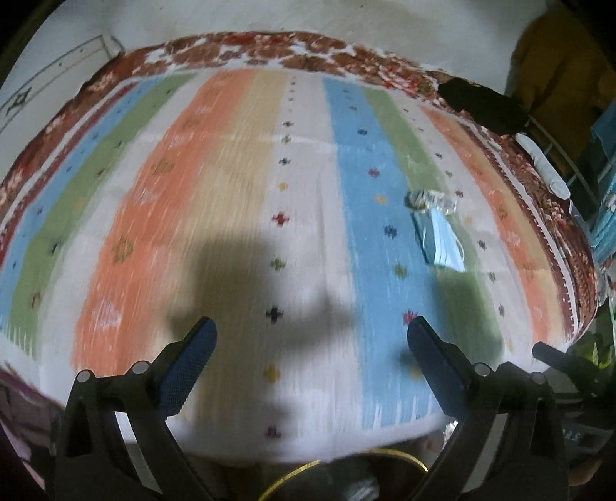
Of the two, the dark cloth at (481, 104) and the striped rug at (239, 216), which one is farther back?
My answer is the dark cloth.
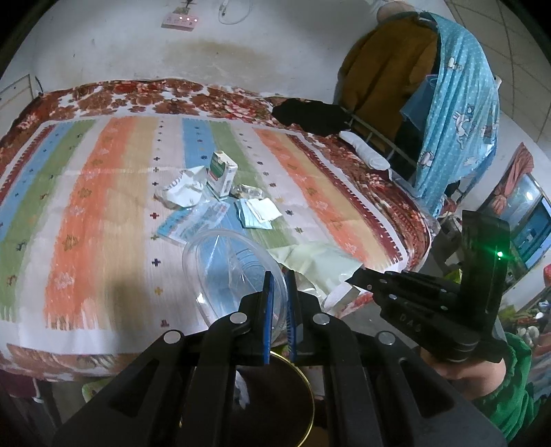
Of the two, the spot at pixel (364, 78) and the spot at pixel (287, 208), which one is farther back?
My answer is the spot at pixel (364, 78).
